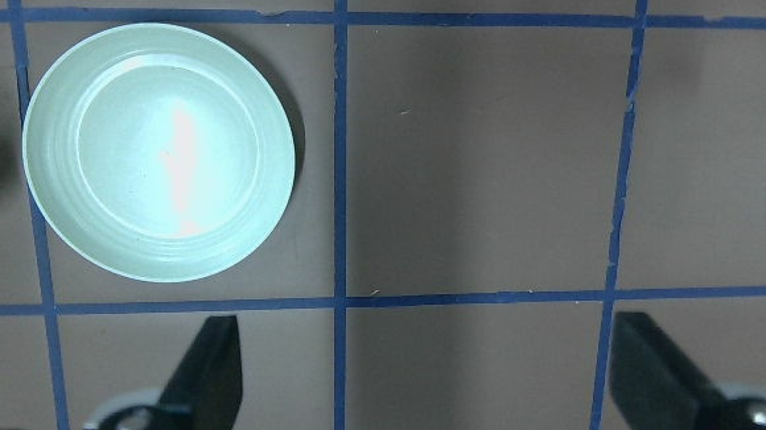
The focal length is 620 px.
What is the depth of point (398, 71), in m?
0.487
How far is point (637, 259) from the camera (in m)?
0.544
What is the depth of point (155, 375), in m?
0.527
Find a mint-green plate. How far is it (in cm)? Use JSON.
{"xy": [160, 149], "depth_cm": 47.7}
